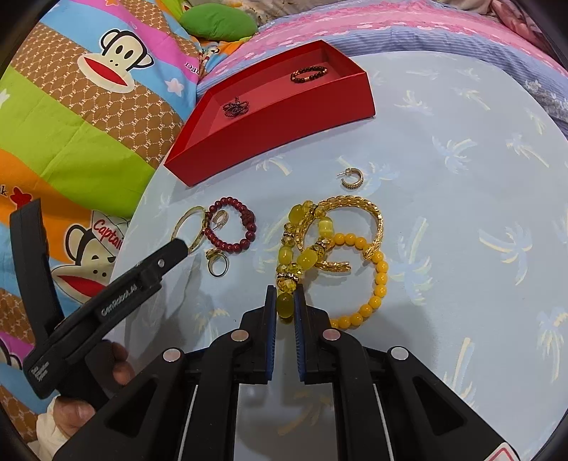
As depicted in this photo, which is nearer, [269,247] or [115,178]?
[269,247]

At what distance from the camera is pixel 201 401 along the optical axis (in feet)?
0.145

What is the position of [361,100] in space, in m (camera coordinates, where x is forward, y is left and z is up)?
(0.172, -0.072, 0.123)

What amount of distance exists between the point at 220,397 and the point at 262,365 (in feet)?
0.069

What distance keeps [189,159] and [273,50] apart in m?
0.370

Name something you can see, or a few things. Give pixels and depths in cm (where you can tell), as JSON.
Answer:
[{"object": "dark bead bracelet", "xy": [309, 73]}, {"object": "red bead bracelet", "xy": [230, 227]}, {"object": "ring", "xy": [216, 263]}, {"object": "light blue cloth", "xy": [461, 178], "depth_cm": 12.2}, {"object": "red box", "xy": [285, 119], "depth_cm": 19.2}, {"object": "gold bangle", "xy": [190, 227]}]

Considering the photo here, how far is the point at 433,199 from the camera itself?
0.127 m

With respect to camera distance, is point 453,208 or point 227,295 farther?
point 227,295

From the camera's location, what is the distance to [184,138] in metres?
0.269

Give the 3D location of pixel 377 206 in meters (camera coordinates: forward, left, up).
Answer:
(0.144, -0.065, 0.017)

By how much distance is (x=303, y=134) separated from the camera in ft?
0.685

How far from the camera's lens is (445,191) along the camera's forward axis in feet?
0.409

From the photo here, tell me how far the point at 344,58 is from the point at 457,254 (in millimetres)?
242

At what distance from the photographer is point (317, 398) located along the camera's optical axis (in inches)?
3.97

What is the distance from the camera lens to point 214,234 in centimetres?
19.8

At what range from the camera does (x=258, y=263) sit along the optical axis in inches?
6.49

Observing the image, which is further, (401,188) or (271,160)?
(271,160)

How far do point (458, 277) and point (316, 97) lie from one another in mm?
181
